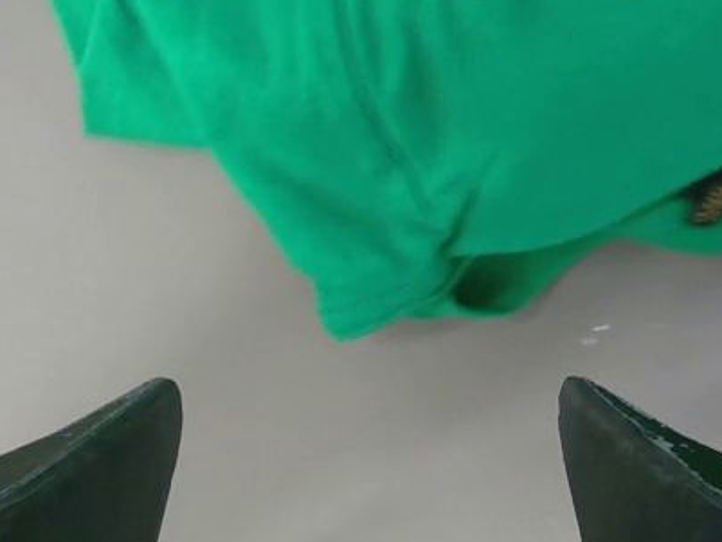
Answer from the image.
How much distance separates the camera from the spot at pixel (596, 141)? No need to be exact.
15 centimetres
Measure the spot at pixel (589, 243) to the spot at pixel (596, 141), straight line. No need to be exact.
5 centimetres
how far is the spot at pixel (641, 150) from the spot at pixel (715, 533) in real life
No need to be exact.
9 centimetres
